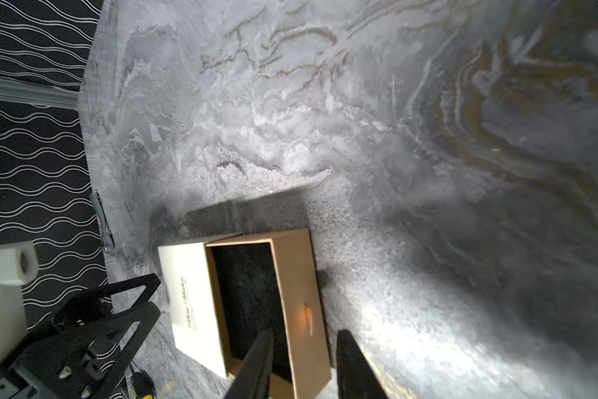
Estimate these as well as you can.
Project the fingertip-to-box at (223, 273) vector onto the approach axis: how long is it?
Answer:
approximately 7.3 centimeters
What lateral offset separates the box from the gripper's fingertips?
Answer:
left: 6.2 centimeters
